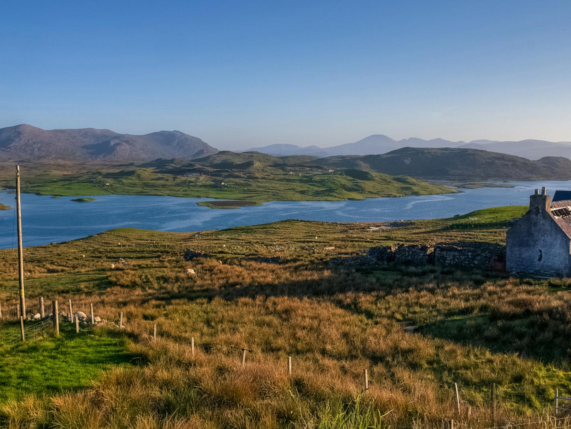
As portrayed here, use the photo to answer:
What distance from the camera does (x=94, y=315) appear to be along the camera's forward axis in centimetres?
1874

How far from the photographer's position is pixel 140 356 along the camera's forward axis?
1249cm

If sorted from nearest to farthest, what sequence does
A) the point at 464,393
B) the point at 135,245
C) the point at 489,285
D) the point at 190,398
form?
the point at 190,398
the point at 464,393
the point at 489,285
the point at 135,245

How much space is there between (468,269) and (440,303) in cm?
1124

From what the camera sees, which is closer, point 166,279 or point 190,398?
point 190,398

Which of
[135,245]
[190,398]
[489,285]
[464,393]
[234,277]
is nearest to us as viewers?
[190,398]

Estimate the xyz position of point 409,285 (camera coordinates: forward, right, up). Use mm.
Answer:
(25677, 7959, -4552)

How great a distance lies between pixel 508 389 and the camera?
441 inches

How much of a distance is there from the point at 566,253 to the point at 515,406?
21.7 meters

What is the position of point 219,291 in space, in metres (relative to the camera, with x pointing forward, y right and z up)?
(26.31, -4.14, -4.89)

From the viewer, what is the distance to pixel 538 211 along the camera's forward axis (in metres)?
28.2

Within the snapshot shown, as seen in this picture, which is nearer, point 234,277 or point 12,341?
point 12,341

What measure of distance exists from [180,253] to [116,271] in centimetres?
1235

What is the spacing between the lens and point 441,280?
26.7 metres

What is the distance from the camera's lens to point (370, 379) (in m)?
11.0

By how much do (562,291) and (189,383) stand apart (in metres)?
21.3

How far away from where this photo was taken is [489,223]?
68.6m

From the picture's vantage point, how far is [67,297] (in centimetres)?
2735

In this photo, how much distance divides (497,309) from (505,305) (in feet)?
1.59

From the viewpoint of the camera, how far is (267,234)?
7457 cm

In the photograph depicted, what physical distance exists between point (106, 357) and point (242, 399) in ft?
20.5

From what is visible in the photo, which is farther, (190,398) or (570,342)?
(570,342)

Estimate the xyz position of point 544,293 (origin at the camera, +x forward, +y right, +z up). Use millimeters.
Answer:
(20586, 13510, -4138)
